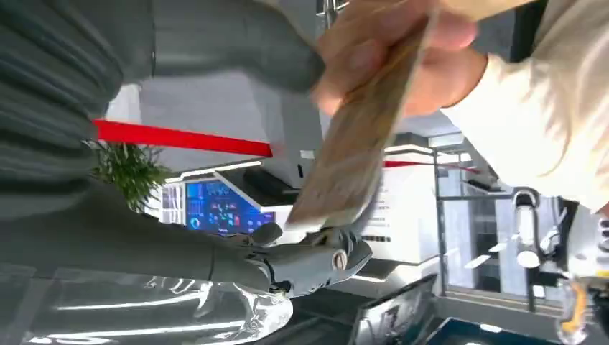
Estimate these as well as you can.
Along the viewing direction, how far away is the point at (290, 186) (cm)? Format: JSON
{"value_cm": 106.0}
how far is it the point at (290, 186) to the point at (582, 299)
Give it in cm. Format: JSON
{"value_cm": 137.2}
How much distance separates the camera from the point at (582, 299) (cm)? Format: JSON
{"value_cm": 133.3}
